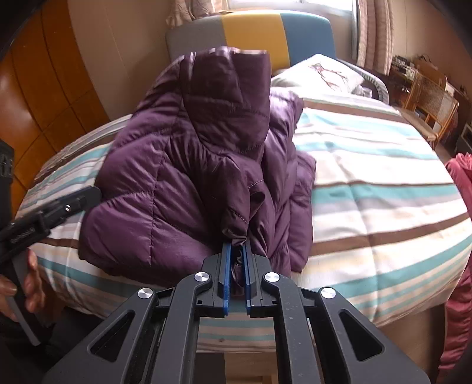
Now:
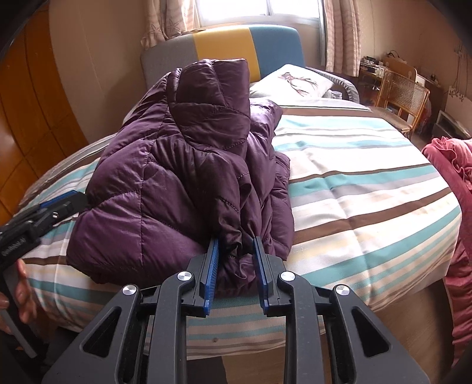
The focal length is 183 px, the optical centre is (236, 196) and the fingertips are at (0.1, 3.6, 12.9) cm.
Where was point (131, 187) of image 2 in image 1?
[143, 187]
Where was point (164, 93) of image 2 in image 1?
[177, 82]
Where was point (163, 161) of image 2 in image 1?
[177, 162]
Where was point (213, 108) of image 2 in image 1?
[230, 106]
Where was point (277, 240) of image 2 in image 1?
[294, 250]
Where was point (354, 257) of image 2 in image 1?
[367, 276]
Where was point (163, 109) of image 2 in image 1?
[177, 101]
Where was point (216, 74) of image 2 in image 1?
[234, 68]
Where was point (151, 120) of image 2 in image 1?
[164, 113]
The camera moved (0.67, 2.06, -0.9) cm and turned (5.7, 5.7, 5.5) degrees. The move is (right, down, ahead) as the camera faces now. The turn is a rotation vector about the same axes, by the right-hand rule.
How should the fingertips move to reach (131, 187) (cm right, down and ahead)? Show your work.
Match in image 1: (143, 187)
Lens distortion: significant, but it mostly cancels in the depth
Without the rotation = (143, 187) rotated by (-5.7, -5.7, -5.5) degrees = (119, 216)
Disparity in y = 216 - 187 = 29 px
Pixels from centre = 216 - 196 = 20 px
Depth = (focal length × move down - pixels from centre × move ahead) / disparity = (183 × 2.06 - 20 × (-0.9)) / 29 = (376.98 - (-18)) / 29 = 394.98 / 29 = 13.6 cm
Right of the camera ≈ -8.9 cm
Down from the camera ≈ -0.8 cm
Offset = (right, down, depth) - fingertips = (-8.9, -0.8, 13.6) - (0.1, 3.6, 12.9) = (-9.0, -4.4, 0.7) cm
Between the fingers? no
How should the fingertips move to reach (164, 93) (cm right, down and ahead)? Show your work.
Match in image 1: (177, 82)
Lens distortion: too large to triangulate
Depth by eye ≈ 17.7 cm
Right of the camera ≈ -8.4 cm
Down from the camera ≈ -12.1 cm
Offset = (right, down, depth) - fingertips = (-8.4, -12.1, 17.7) - (0.1, 3.6, 12.9) = (-8.5, -15.7, 4.8) cm
Between the fingers? no
